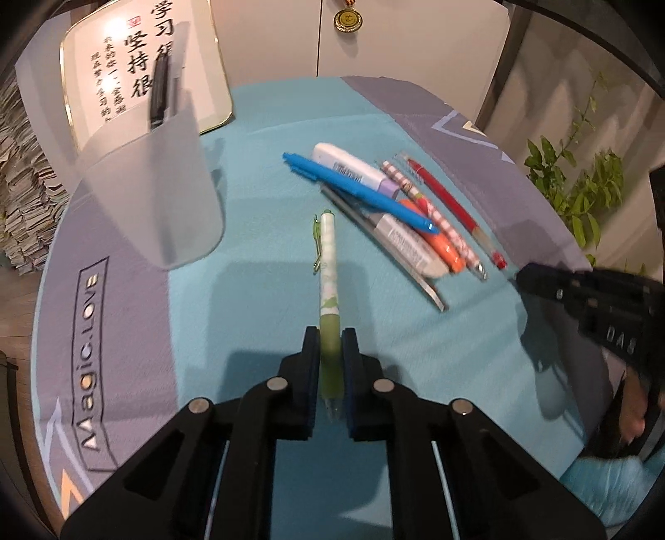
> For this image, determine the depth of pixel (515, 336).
That's 5.5 in.
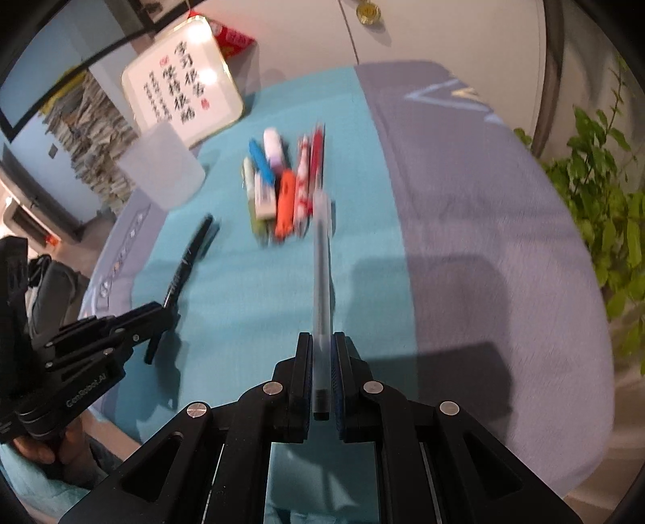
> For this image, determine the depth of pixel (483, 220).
That's 5.4 in.
